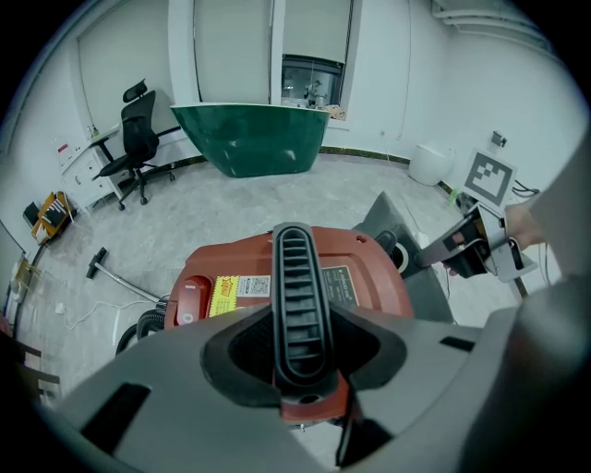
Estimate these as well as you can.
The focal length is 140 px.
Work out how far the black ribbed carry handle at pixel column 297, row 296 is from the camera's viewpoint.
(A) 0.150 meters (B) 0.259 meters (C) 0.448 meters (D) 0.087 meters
D
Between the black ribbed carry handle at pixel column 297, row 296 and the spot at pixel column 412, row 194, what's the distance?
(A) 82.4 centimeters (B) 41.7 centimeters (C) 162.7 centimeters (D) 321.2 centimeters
C
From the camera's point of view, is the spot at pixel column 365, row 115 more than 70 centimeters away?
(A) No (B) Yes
B
